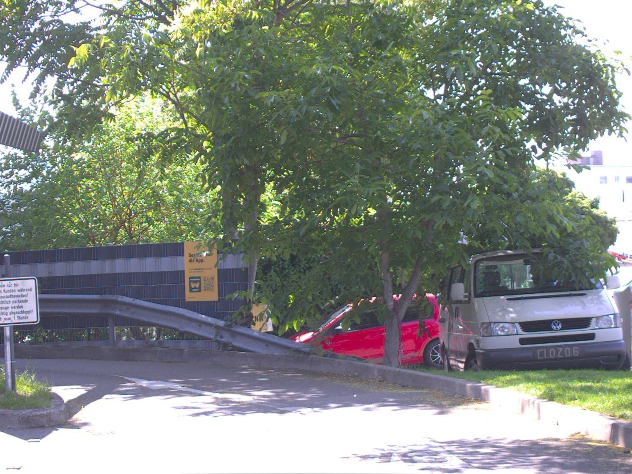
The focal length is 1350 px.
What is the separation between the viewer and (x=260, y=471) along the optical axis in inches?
377

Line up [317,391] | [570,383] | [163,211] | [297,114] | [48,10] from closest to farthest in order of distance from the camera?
[570,383], [317,391], [297,114], [48,10], [163,211]

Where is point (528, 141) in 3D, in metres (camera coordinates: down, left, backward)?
(-1.32, -2.94, -18.81)

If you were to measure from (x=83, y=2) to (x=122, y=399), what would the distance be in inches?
385

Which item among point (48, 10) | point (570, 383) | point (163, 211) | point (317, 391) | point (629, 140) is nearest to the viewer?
point (570, 383)

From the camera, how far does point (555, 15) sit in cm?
1863

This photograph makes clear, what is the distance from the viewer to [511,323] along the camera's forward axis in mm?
16267

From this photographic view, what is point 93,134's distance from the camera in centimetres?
2141

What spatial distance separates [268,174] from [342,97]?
109 inches

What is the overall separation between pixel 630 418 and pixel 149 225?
662 inches

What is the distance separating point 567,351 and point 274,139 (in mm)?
4264

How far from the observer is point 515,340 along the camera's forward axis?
16228 millimetres

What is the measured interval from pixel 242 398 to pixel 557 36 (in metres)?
6.95

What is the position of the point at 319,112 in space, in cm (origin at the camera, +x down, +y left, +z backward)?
(-142, -5, -1549)

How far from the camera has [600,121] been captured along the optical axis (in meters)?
18.3

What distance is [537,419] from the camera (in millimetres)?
11478

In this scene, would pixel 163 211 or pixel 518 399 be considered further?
pixel 163 211

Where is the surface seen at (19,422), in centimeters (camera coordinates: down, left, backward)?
(167, 268, -1219)

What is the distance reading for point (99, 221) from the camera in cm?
2830

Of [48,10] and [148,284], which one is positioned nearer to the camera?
[148,284]

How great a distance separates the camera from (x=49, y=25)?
1900cm

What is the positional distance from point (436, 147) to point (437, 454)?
20.3ft

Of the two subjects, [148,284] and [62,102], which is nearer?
[148,284]
